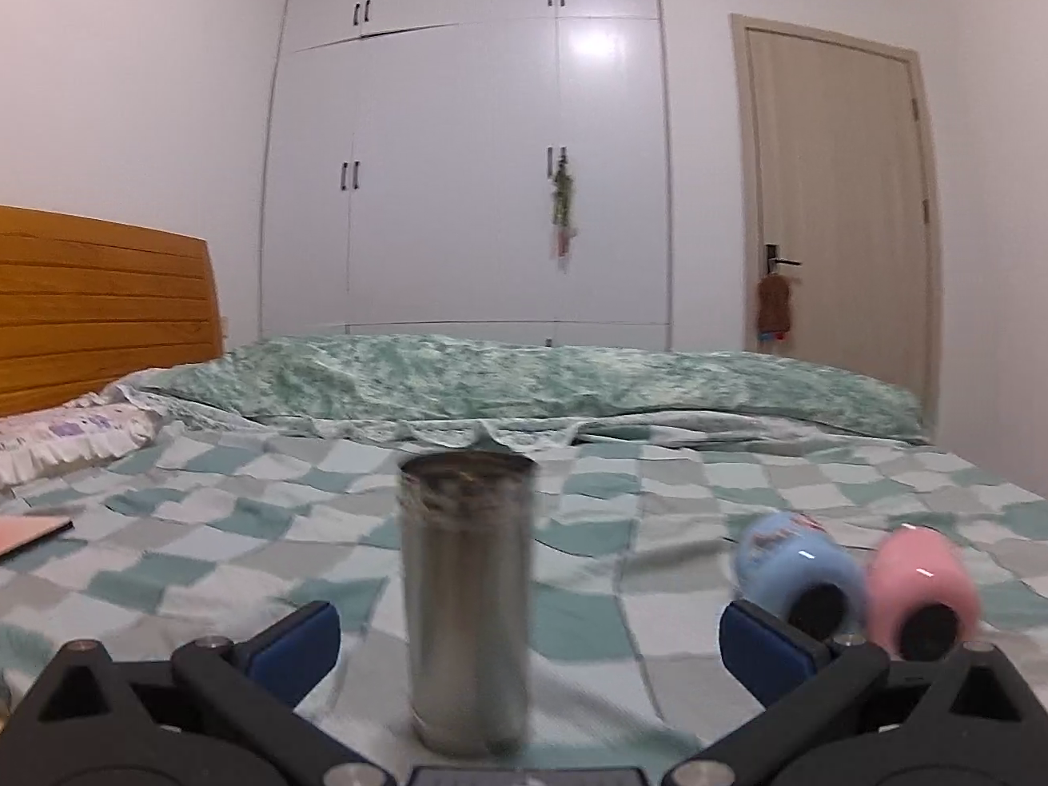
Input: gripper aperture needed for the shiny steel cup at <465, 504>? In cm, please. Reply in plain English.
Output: I'd say 6.0 cm.
